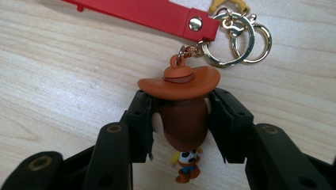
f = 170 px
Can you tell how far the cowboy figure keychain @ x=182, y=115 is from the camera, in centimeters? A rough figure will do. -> 8
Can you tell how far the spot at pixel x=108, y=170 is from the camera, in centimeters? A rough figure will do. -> 5
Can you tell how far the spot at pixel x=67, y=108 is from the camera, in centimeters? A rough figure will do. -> 11
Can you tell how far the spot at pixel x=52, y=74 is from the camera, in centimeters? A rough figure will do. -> 11
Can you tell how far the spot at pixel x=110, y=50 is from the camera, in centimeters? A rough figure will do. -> 11
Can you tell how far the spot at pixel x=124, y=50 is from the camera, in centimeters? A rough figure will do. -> 11
